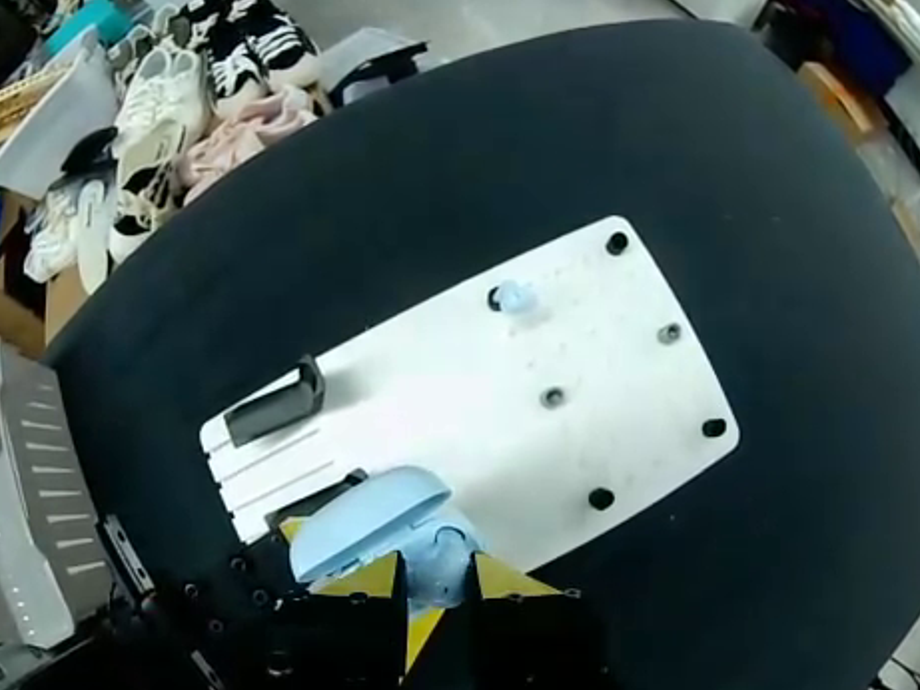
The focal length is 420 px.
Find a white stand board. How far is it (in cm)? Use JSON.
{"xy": [440, 389], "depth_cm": 22.6}
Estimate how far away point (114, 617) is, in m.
0.098
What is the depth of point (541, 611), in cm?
8.2
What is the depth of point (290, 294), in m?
0.249
